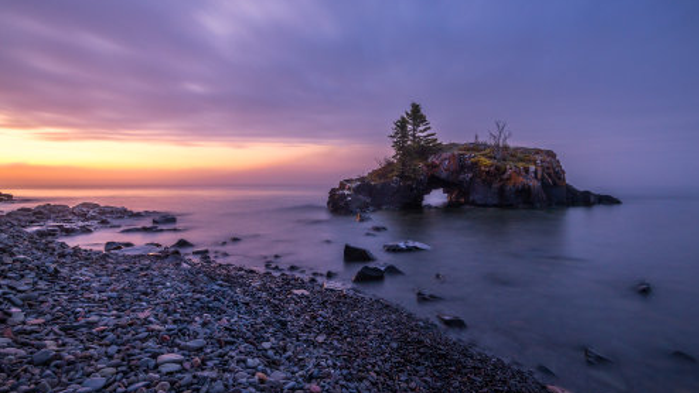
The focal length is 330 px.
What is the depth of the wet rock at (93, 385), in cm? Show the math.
Endpoints: (81, 383), (106, 383)
True size ≈ 32.6 cm
Size in pixels = 106 - 81 = 25 px
Depth = focal length · true size / size in pixels = 330 · 32.6 / 25 = 430.3 cm
